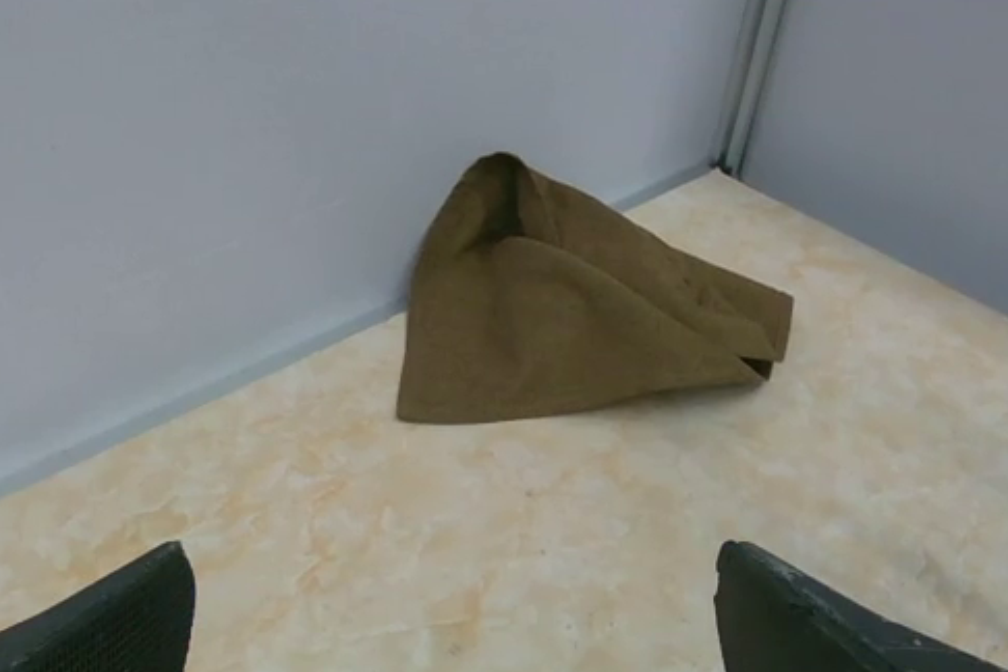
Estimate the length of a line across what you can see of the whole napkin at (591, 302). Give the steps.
True span ≈ 29.5 cm
Endpoints: (411, 282), (788, 325)
Span in pixels = √((788 − 411)² + (325 − 282)²) = 379 px
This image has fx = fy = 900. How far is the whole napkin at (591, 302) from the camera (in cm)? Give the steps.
Depth = focal length × true span ÷ span in pixels = 900 × 29.5 ÷ 379 = 70.1 cm
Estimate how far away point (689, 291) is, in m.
0.674
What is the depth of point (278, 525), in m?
0.557
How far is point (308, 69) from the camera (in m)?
0.575
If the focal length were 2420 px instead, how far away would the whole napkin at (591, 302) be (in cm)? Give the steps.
Depth = focal length × true span ÷ span in pixels = 2420 × 29.5 ÷ 379 = 188.4 cm
